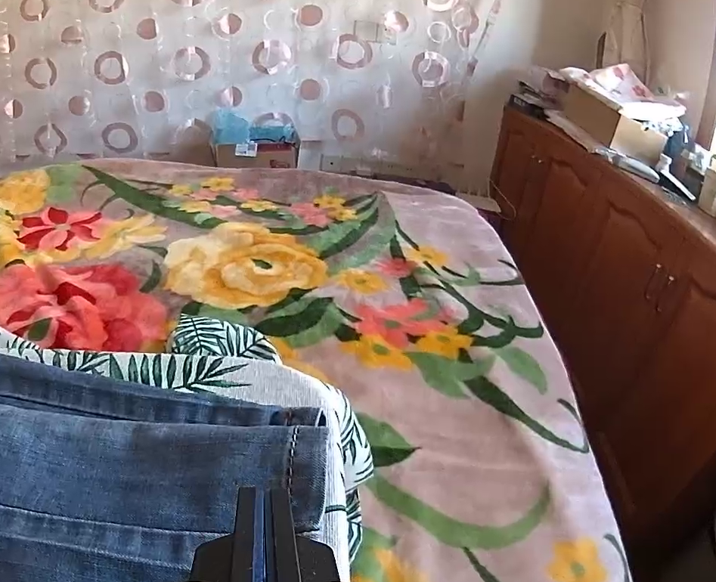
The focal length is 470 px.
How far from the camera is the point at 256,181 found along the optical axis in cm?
123.6

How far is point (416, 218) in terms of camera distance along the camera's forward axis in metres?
1.158

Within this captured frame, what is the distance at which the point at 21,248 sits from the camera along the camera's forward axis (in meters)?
0.799

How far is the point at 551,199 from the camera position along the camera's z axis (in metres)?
1.621

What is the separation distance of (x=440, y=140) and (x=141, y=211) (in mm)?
1320

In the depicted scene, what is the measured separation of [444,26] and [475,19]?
0.138m

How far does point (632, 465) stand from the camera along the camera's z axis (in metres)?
1.118

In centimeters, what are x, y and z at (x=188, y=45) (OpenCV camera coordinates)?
(-58.1, -97.6, 168.9)

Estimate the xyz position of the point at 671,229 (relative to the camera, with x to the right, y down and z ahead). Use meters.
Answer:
(0.805, -0.201, 1.093)

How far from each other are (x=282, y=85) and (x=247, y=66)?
0.152 m

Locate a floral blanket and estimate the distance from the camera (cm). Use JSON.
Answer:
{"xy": [265, 263], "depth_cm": 87.6}

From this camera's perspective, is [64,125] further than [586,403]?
Yes

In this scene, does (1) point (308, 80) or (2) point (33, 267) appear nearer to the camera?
(2) point (33, 267)

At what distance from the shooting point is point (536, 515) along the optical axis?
1.725 ft

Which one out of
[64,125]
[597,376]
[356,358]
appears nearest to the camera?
[356,358]

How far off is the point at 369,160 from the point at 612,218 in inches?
39.22

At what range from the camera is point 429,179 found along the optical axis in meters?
2.036

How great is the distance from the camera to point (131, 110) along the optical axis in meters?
1.769

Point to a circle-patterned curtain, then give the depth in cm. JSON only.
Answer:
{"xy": [190, 21], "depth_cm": 164.1}
